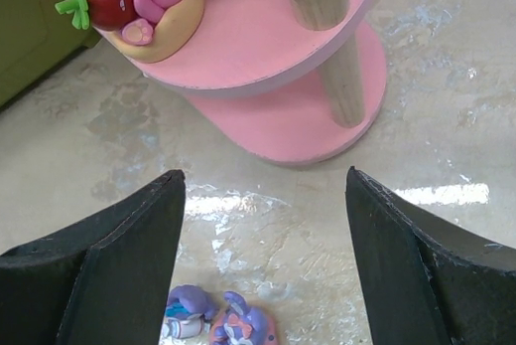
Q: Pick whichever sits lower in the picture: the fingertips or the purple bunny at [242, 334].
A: the purple bunny at [242, 334]
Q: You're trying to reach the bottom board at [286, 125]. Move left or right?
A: right
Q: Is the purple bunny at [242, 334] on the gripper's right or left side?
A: left
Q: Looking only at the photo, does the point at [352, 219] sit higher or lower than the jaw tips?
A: lower
